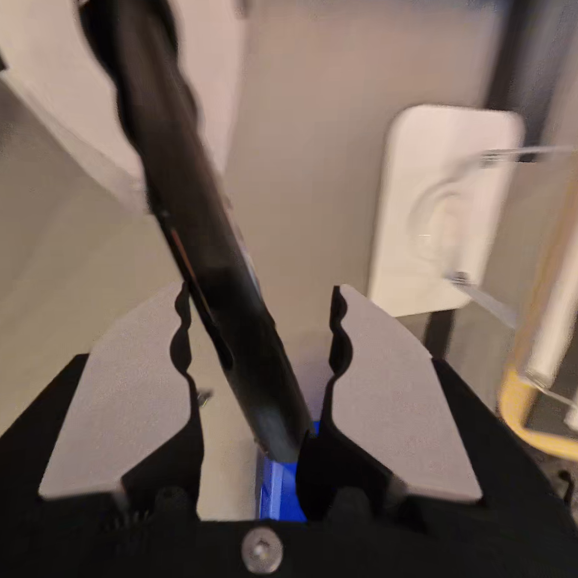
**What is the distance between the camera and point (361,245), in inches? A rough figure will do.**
15 inches

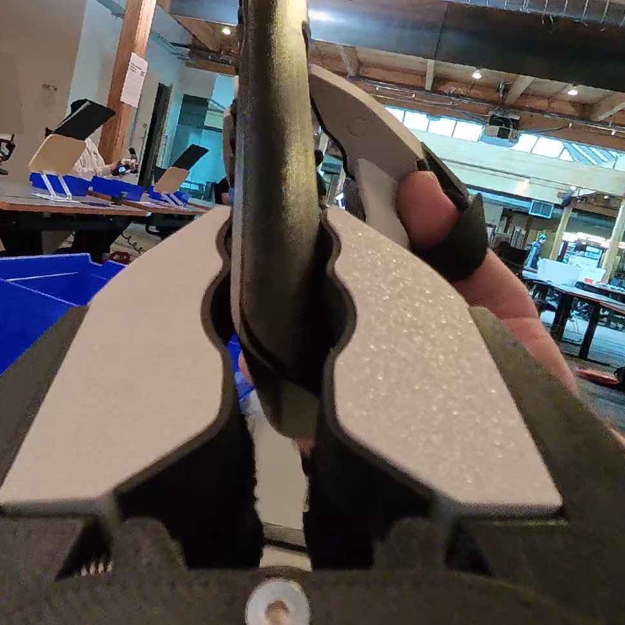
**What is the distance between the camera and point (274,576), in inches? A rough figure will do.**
2 inches

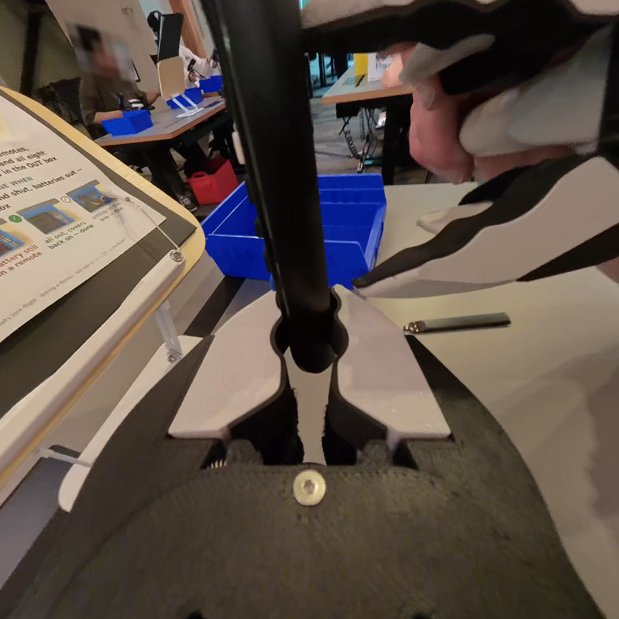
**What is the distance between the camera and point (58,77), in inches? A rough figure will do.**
183 inches

